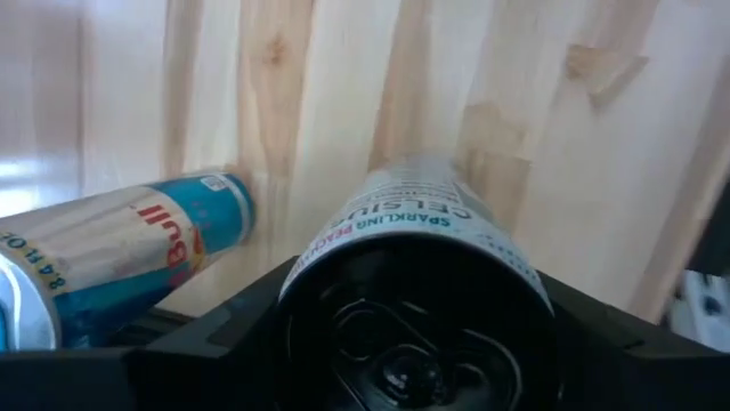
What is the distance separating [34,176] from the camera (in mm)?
246

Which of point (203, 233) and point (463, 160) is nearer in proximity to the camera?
point (203, 233)

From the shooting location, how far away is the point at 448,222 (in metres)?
0.074

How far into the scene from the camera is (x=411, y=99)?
0.204 metres

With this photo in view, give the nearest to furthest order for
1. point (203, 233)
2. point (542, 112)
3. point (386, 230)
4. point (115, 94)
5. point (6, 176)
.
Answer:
point (386, 230) → point (203, 233) → point (542, 112) → point (115, 94) → point (6, 176)

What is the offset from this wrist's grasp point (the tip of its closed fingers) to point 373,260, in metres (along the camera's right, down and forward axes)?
(-0.009, -0.009, -0.039)

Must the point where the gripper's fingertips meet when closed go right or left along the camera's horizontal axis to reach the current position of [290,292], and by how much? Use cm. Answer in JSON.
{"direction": "left", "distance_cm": 2.5}

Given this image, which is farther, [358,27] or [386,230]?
[358,27]

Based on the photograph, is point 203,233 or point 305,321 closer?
point 305,321

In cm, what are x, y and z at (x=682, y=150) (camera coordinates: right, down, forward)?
(16.6, -3.1, 19.3)

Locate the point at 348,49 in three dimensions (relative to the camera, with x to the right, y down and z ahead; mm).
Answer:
(-11, -87, 202)

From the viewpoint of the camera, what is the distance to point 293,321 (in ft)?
0.244

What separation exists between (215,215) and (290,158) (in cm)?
5.7

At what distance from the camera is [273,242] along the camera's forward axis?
9.29 inches

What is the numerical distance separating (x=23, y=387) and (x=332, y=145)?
0.621 feet

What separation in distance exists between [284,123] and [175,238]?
0.093 meters

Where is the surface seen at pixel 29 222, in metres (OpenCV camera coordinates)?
(-0.106, 0.004, 0.115)

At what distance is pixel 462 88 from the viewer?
19.9cm

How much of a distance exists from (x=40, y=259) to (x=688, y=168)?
11.08 inches

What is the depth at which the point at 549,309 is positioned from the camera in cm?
7.1

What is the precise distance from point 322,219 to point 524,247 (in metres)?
0.121

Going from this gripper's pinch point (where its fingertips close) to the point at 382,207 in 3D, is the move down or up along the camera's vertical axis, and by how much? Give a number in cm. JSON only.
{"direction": "up", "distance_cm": 1.9}

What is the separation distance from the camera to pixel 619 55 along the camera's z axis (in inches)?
7.30

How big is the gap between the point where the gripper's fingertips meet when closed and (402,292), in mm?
39

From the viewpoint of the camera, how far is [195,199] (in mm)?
180

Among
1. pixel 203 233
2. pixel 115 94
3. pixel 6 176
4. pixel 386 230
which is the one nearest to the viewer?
pixel 386 230
